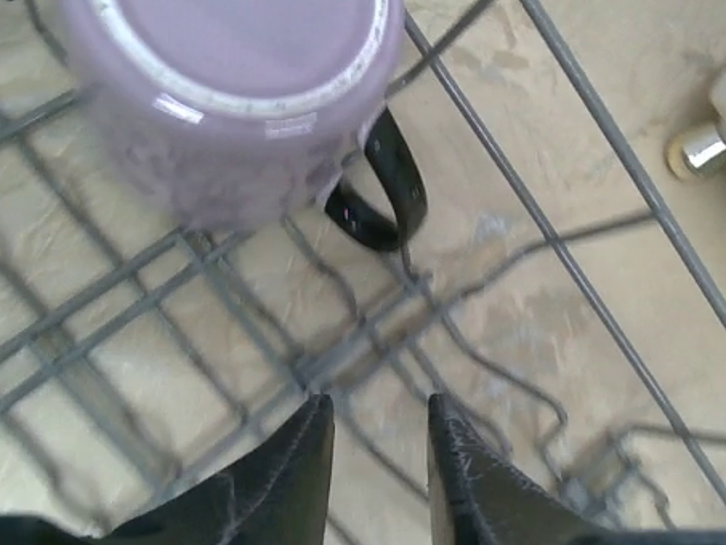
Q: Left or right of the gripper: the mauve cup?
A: Hmm, left.
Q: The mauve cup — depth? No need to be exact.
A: It's 14 cm away.
